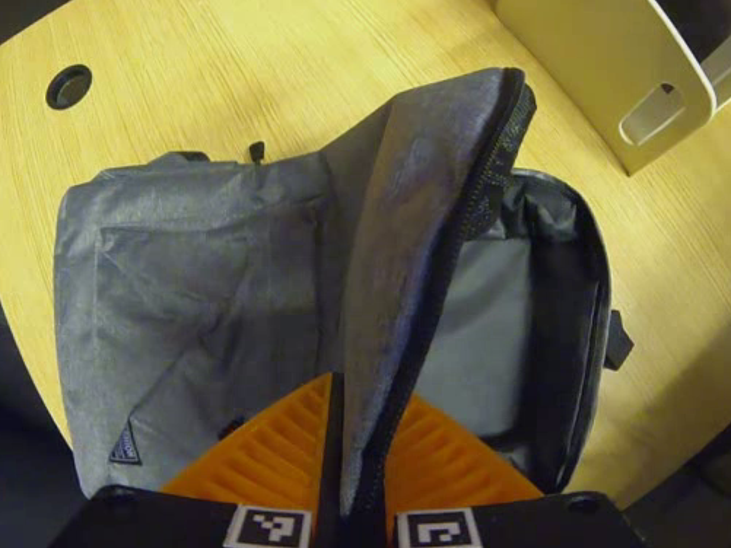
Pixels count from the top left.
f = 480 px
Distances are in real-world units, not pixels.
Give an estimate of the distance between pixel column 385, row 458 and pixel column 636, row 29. 11.9 inches.
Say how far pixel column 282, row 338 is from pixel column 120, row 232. 5.7 inches.
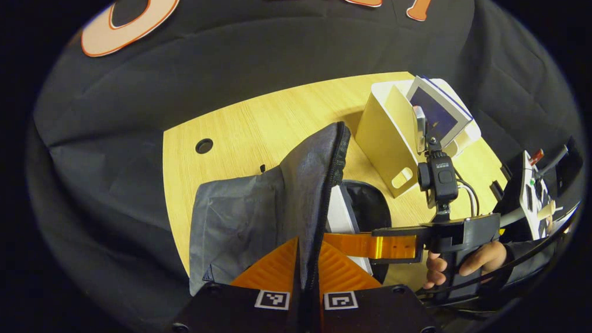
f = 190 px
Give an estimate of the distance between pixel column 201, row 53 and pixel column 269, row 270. 19.0 inches.
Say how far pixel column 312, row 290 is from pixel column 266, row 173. 13.4 inches.
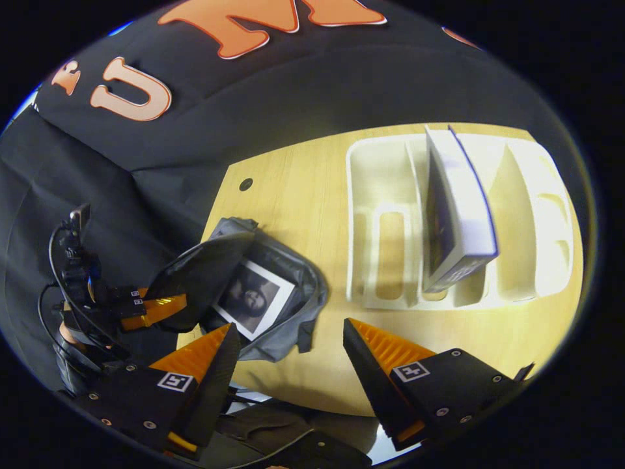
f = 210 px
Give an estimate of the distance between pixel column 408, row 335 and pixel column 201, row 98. 29.5 inches.
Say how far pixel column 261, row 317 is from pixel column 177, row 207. 24.1 inches.
